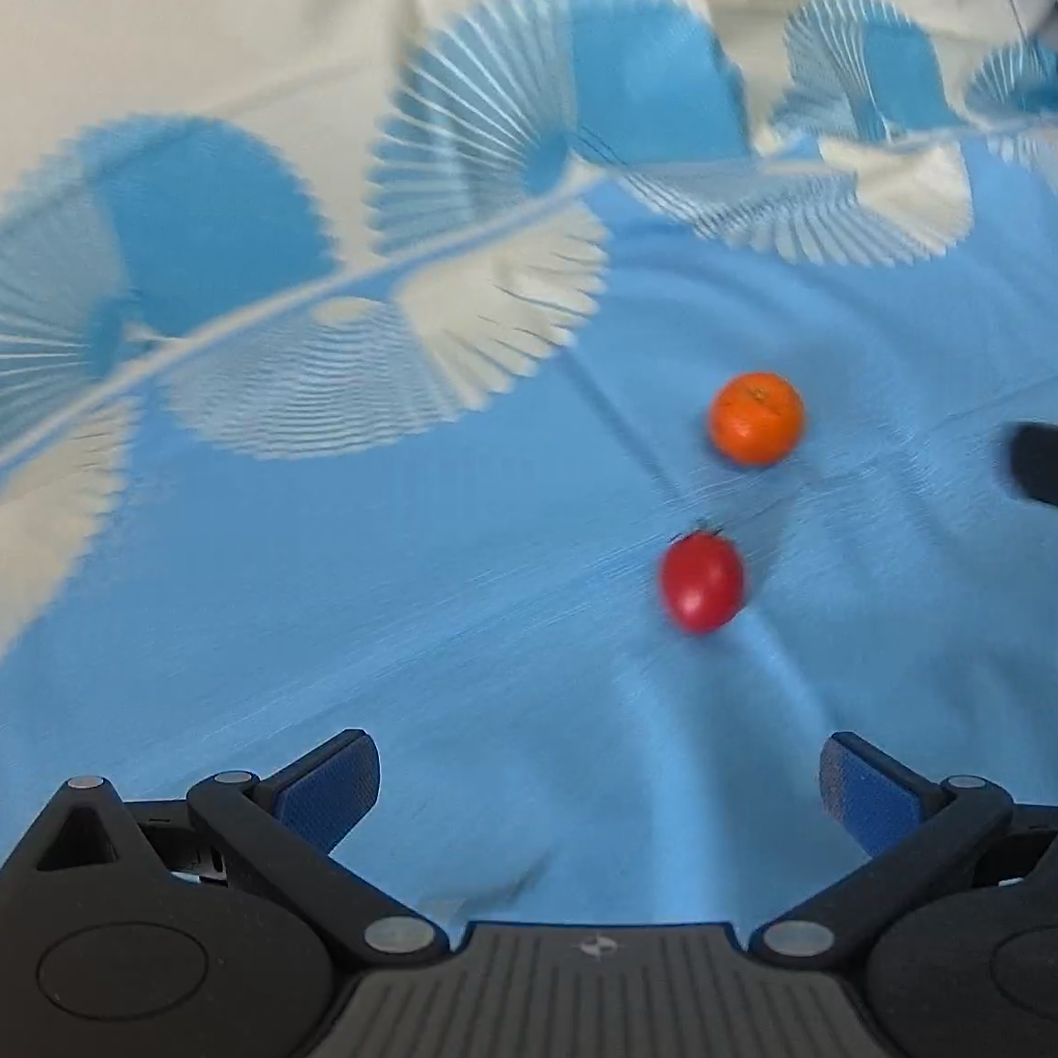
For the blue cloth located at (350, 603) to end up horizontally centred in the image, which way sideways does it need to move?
right

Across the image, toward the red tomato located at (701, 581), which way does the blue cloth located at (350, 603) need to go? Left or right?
right

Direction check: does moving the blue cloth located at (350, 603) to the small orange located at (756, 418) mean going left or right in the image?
right

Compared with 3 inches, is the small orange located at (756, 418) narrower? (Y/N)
Y

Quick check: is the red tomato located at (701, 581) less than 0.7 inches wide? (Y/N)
N

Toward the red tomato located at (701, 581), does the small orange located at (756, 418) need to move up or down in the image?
down

